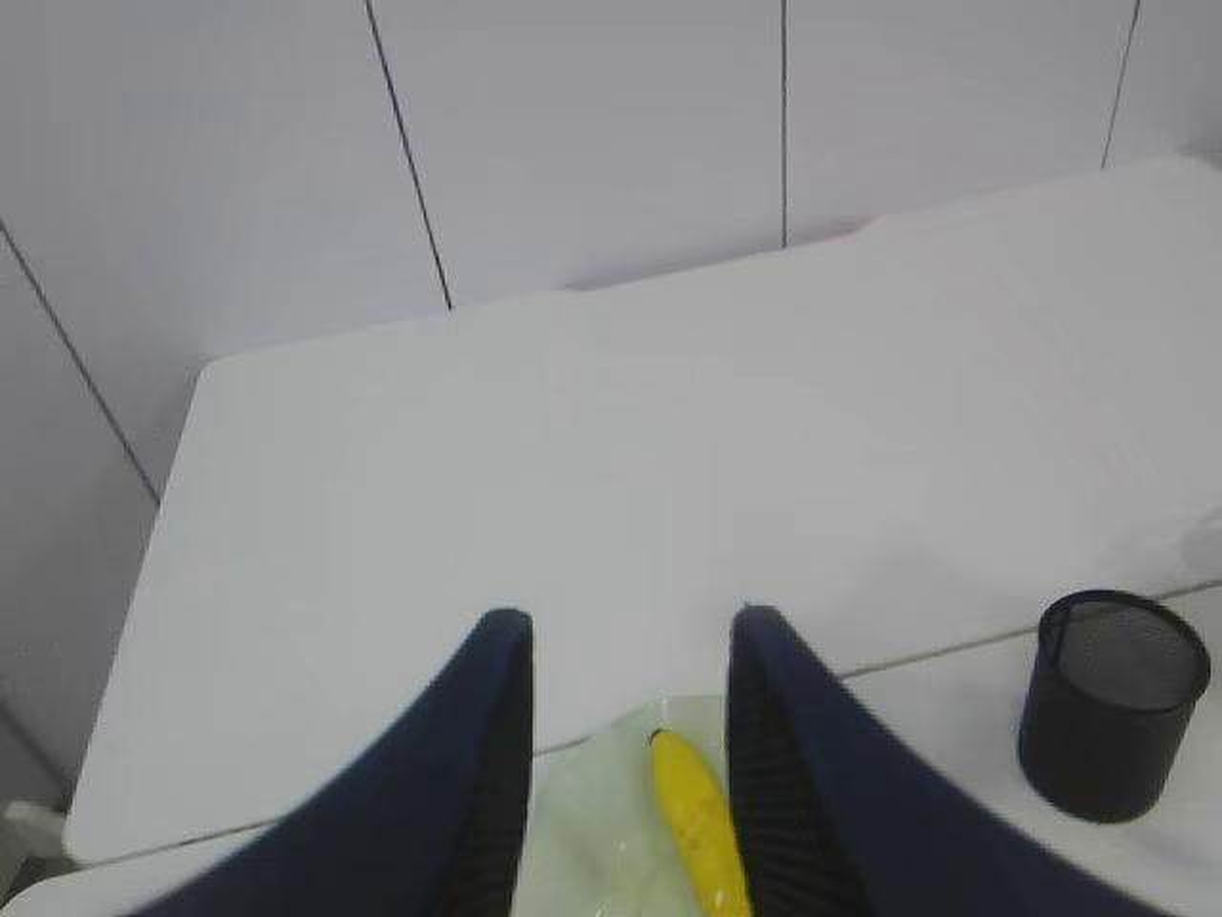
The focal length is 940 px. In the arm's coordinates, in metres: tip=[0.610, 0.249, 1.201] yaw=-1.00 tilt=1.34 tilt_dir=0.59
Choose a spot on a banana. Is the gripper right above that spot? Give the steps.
Banana: at (697, 822)
Where the gripper would land: below the image
Offset right in the image ≈ 0.012 m
Offset up in the image ≈ 0.222 m
Image right, in the arm's axes = (cos(yaw), sin(yaw)) = (cos(-1.00), sin(-1.00)) = (0.540, -0.841)
Image up, in the arm's axes = (-sin(yaw), cos(yaw)) = (0.841, 0.540)
Move = offset right · image right + offset up · image up = 0.012 · (0.540, -0.841) + 0.222 · (0.841, 0.540) = (0.193, 0.110) m
Goal = tip + move = (0.610, 0.249) + (0.193, 0.110) = (0.803, 0.359) m
Length of the move = √(0.193² + 0.110²) = 0.222 m
Lined up (within 0.02 m)? 0.222 ≥ 0.02, so no
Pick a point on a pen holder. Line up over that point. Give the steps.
Pen holder: at (1116, 705)
Where the gripper would land: below the image
Offset right in the image ≈ 0.222 m
Offset up in the image ≈ 0.231 m
Image right, in the arm's axes = (cos(yaw), sin(yaw)) = (cos(-1.00), sin(-1.00)) = (0.540, -0.841)
Image up, in the arm's axes = (-sin(yaw), cos(yaw)) = (0.841, 0.540)
Move = offset right · image right + offset up · image up = 0.222 · (0.540, -0.841) + 0.231 · (0.841, 0.540) = (0.314, -0.062) m
Goal = tip + move = (0.610, 0.249) + (0.314, -0.062) = (0.924, 0.187) m
Length of the move = √(0.314² + (-0.062)²) = 0.320 m
Lined up before the move (within 0.02 m)? 0.320 ≥ 0.02, so no
